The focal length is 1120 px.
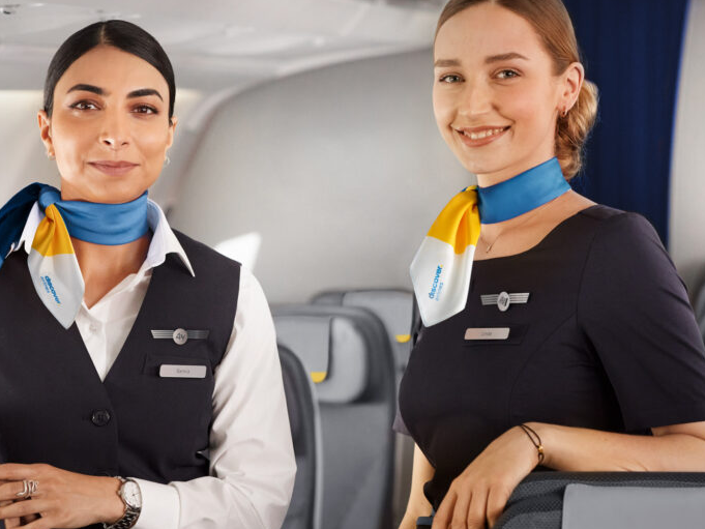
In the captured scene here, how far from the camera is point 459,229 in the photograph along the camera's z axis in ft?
6.09

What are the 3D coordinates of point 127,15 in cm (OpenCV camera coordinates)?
(-75, -84, 373)

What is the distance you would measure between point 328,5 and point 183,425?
3341 millimetres

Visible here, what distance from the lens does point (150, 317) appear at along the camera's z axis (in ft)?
6.33

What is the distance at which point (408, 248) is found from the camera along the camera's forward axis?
7.61m

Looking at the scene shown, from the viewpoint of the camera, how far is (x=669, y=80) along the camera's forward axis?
7526mm

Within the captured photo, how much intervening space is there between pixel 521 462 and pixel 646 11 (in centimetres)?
646

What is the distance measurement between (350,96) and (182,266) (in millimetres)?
5660

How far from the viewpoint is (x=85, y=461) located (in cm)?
185

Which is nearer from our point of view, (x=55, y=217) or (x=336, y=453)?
(x=55, y=217)

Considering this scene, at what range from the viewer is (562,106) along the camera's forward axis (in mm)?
1835

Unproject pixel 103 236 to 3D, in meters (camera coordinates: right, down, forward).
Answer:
(-0.43, -0.05, 1.93)

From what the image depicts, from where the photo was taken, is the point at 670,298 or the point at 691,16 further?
the point at 691,16

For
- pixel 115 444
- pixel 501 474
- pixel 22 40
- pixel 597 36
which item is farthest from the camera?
pixel 597 36

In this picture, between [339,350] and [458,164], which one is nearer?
[339,350]

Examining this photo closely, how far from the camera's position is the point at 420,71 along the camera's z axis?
749 cm

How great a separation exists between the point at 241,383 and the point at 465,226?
467 millimetres

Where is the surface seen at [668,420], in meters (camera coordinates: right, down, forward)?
(0.44, 0.22, 1.59)

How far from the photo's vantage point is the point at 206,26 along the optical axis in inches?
173

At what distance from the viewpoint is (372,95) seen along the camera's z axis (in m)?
7.55

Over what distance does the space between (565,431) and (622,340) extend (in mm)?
158

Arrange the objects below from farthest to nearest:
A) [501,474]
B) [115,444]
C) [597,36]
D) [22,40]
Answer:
[597,36] → [22,40] → [115,444] → [501,474]

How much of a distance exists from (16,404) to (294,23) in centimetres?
326
